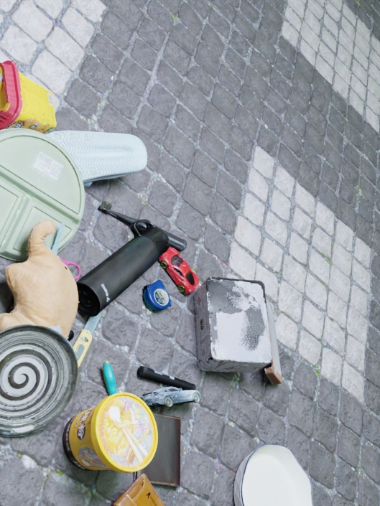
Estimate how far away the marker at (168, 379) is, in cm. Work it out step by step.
Opposite edges: (137, 370), (194, 389)
True size across the line of sight ≈ 11.3 cm
Size in pixels = √((194 − 137)² + (389 − 370)²) = 60 px
Focal length ≈ 660 px
Depth = focal length × true size ÷ size in pixels = 660 × 11.3 ÷ 60 = 124.3 cm
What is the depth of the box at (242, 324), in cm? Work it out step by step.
Opposite edges: (237, 278), (237, 372)
True size across the line of sight ≈ 19.0 cm
Size in pixels = 372 − 278 = 94 px
Depth = focal length × true size ÷ size in pixels = 660 × 19.0 ÷ 94 = 133.4 cm
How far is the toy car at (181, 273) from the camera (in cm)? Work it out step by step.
Opposite edges: (164, 252), (194, 291)
True size across the line of sight ≈ 10.0 cm
Size in pixels = √((194 − 164)² + (291 − 252)²) = 49 px
Depth = focal length × true size ÷ size in pixels = 660 × 10.0 ÷ 49 = 134.7 cm
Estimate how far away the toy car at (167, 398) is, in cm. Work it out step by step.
Opposite edges: (141, 397), (201, 396)
True size across the line of sight ≈ 10.9 cm
Size in pixels = √((201 − 141)² + (397 − 396)²) = 60 px
Depth = focal length × true size ÷ size in pixels = 660 × 10.9 ÷ 60 = 119.9 cm
